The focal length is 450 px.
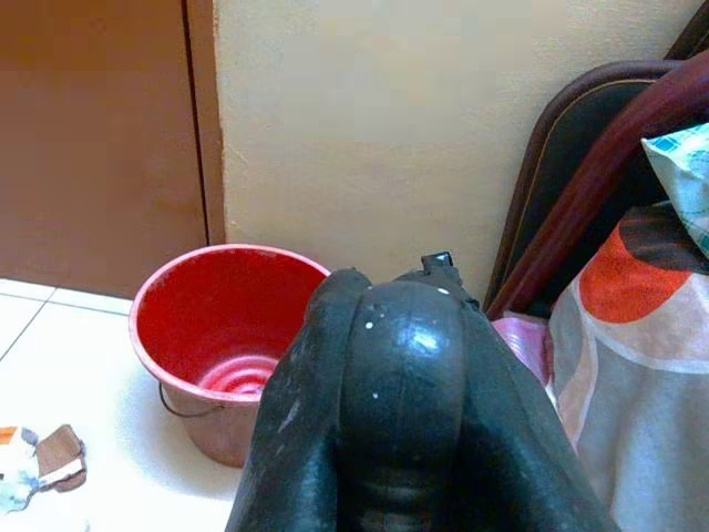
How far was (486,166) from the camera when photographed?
622 mm

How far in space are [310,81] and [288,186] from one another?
0.172 meters

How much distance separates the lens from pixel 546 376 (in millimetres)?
541

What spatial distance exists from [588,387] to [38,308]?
0.971 m

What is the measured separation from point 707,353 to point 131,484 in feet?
2.534

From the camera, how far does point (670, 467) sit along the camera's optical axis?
34.9 centimetres

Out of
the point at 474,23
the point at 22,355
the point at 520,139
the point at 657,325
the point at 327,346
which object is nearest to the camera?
the point at 327,346

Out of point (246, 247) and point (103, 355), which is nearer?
point (246, 247)

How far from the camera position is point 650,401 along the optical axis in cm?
37.6

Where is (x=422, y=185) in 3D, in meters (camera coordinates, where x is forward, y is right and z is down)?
(0.656, 0.099, -0.105)

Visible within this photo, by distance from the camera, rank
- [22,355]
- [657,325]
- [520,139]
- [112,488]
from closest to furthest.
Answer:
[657,325] → [520,139] → [112,488] → [22,355]

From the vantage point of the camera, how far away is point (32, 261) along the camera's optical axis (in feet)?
2.878

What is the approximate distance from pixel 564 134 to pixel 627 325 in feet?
0.765

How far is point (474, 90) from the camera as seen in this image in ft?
1.817

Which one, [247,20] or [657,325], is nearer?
[657,325]

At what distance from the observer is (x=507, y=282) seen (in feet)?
2.069

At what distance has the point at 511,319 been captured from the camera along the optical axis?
610mm

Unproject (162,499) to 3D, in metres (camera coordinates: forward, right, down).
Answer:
(0.693, -0.300, 0.378)

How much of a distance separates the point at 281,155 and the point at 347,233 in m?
0.165

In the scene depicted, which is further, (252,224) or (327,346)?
(252,224)

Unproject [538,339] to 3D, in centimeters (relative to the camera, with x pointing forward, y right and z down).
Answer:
(58.0, 23.9, 10.7)

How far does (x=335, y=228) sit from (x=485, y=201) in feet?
0.787

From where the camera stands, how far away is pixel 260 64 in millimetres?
569
